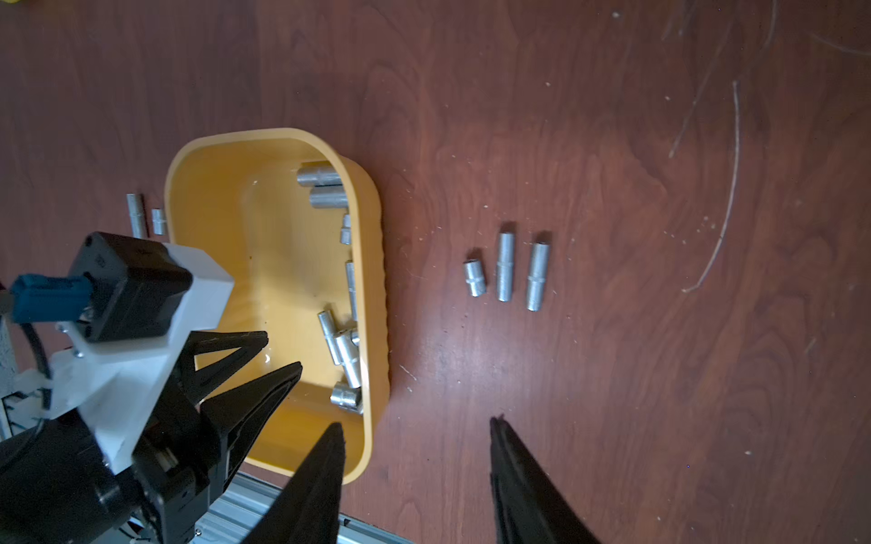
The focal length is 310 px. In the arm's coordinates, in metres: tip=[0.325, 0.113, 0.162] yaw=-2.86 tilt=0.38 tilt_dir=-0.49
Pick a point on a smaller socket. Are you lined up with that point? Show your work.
Smaller socket: at (473, 269)
Spot straight below the gripper: (479, 298)
Offset right in the image: about -0.004 m
Offset up in the image: about 0.024 m
Image right, in the arm's axes = (cos(yaw), sin(yaw)) = (cos(-2.86), sin(-2.86)) = (-0.961, -0.278)
Image up, in the arm's axes = (-sin(yaw), cos(yaw)) = (0.278, -0.961)
Move = offset right * image right + offset up * image up = -0.004 * (-0.961, -0.278) + 0.024 * (0.278, -0.961) = (0.011, -0.022) m
New position = tip + move = (0.325, 0.113) + (0.011, -0.022) = (0.336, 0.091) m
Length of the move = sqrt(0.011^2 + (-0.022)^2) = 0.025 m
Lined up (within 0.02 m)? 0.025 >= 0.02, so no
